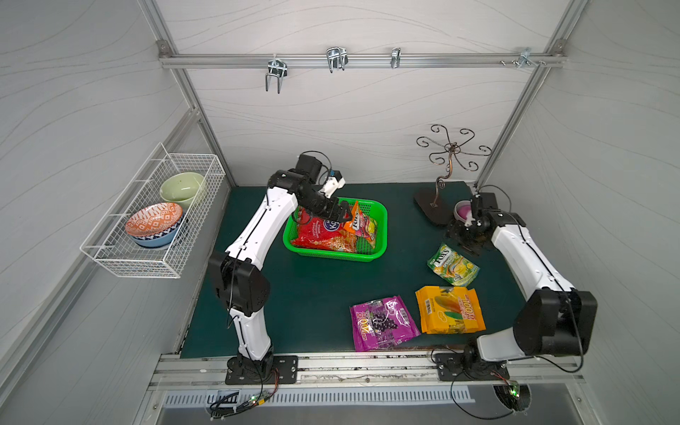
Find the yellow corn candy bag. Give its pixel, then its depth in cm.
(444, 309), 81.0 cm
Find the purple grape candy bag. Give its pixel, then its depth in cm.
(383, 324), 78.5 cm
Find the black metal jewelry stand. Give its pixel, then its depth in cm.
(430, 202), 113.3 cm
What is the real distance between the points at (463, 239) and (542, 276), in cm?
29.3
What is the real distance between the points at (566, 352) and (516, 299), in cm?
51.1
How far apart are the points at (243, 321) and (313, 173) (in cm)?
37.9
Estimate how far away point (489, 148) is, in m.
0.901
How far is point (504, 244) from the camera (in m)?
0.570
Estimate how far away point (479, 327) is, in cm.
78.1
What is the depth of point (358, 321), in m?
0.786
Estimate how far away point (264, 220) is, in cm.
52.9
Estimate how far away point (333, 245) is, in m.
0.941
